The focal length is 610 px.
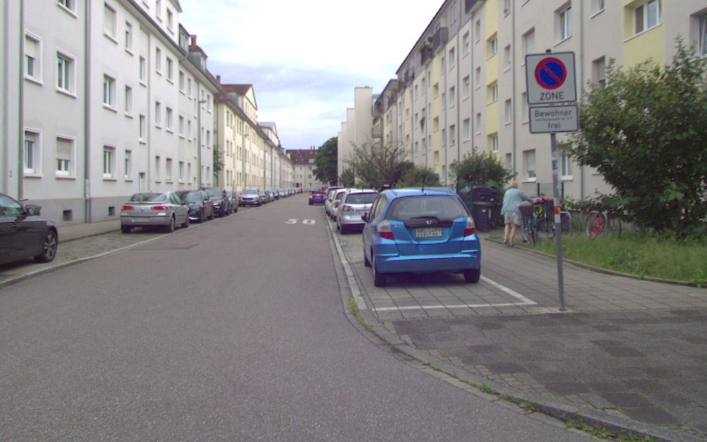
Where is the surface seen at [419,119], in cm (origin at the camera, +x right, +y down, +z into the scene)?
(633, -941, 5763)

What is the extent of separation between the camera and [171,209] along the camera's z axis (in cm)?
2059

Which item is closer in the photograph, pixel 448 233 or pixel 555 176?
pixel 448 233

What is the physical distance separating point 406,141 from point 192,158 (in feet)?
92.5

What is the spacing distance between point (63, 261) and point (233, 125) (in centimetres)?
5620

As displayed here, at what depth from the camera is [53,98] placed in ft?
69.0

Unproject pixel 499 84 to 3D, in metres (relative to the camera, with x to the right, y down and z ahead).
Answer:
(7.87, -7.14, 32.47)

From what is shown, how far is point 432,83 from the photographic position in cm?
5081

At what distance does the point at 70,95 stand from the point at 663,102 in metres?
20.2

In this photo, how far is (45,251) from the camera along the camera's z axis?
11.7m

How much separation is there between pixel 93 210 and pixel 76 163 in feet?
7.26

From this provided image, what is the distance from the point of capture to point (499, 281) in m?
10.1

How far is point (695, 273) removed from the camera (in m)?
9.30

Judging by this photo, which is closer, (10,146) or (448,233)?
(448,233)

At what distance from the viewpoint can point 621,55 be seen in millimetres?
19498

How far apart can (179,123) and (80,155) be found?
18.8 m

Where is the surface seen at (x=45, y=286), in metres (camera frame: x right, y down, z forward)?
(-5.00, 1.02, 9.77)

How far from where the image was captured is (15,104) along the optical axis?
18343 millimetres

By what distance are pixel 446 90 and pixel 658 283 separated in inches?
1488

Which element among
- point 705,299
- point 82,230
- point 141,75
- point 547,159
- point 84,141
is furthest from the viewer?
point 141,75

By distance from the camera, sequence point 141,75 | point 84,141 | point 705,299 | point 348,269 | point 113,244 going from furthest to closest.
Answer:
point 141,75 > point 84,141 > point 113,244 > point 348,269 > point 705,299

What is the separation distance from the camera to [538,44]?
2663 centimetres

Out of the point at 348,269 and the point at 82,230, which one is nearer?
the point at 348,269
